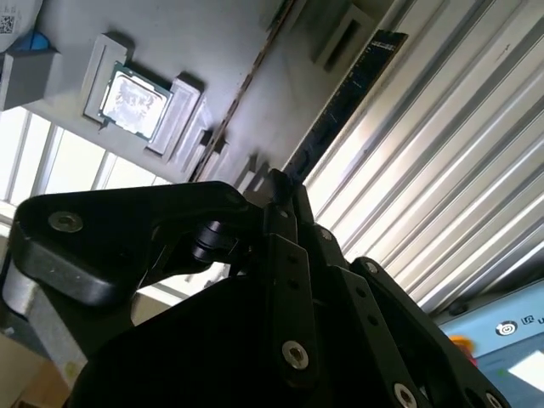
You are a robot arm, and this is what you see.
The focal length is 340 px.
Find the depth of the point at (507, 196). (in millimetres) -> 260
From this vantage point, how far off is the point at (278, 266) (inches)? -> 3.3
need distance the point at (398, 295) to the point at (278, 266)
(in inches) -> 1.7
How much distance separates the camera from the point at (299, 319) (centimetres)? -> 7.1
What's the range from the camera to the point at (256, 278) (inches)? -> 3.5
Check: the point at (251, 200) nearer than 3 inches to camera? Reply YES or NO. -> NO.
